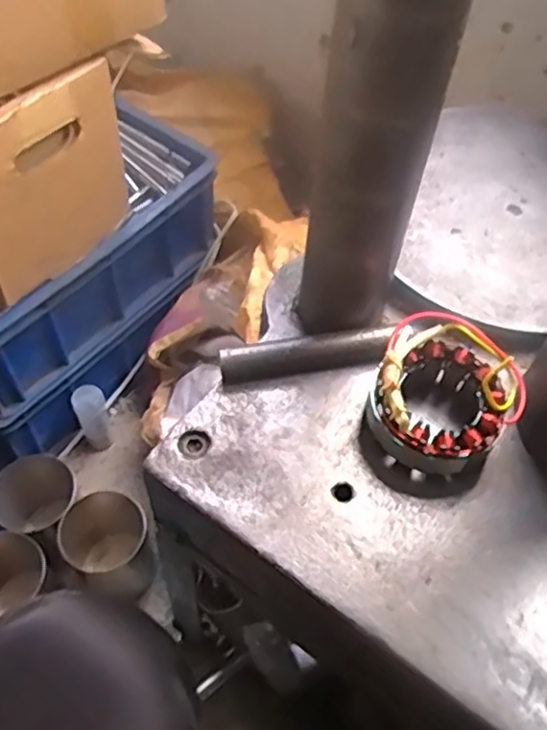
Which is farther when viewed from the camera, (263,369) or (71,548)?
(71,548)

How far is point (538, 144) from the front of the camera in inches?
23.61

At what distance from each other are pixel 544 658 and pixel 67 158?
22.64 inches

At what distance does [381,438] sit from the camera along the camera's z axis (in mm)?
432

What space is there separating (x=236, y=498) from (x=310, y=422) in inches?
2.89

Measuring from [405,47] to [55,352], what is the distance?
591mm

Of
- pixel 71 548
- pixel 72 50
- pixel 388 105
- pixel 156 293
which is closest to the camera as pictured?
pixel 388 105

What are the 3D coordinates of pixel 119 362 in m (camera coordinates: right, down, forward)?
(-0.215, -0.003, 0.942)

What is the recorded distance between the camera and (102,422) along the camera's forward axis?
0.94m

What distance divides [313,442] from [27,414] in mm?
474

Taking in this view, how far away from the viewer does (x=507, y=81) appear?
898mm

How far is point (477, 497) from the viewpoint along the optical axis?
0.43m

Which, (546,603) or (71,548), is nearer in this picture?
(546,603)

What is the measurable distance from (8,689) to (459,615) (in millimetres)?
256

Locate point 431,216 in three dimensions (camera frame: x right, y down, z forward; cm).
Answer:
(12.8, -12.1, 54.4)

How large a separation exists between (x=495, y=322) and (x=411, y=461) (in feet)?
0.43

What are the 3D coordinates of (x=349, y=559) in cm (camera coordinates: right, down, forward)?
(4.6, 11.8, 40.4)

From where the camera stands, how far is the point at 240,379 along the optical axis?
1.535ft

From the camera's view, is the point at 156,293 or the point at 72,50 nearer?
the point at 72,50

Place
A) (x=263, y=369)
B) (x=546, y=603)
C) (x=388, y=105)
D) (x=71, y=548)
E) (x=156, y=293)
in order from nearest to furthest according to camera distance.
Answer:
(x=388, y=105) → (x=546, y=603) → (x=263, y=369) → (x=71, y=548) → (x=156, y=293)

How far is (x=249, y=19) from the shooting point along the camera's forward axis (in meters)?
1.27

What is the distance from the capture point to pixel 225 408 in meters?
0.46

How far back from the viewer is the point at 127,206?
77.9 centimetres
